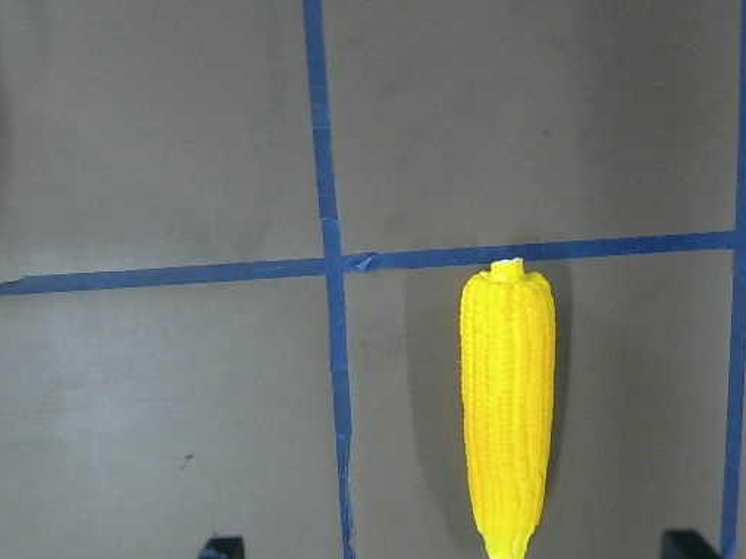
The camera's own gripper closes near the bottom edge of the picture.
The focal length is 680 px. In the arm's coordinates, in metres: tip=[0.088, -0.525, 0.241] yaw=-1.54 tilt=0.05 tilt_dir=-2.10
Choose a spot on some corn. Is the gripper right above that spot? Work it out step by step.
Corn: pixel (507, 305)
Spot straight below the gripper: (403, 350)
Gap right in the image ≈ 0.052 m
Gap up in the image ≈ 0.030 m
Image right, in the arm's axes = (cos(yaw), sin(yaw)) = (cos(-1.54), sin(-1.54)) = (0.031, -1.000)
Image up, in the arm's axes = (-sin(yaw), cos(yaw)) = (1.000, 0.031)
Move = gap right · image right + gap up · image up = 0.052 · (0.031, -1.000) + 0.030 · (1.000, 0.031) = (0.032, -0.051) m
Target = tip + move = (0.088, -0.525) + (0.032, -0.051) = (0.120, -0.576) m
Length of the move = √(0.032² + (-0.051)²) = 0.060 m
Lined up (within 0.02 m)? 0.060 ≥ 0.02, so no
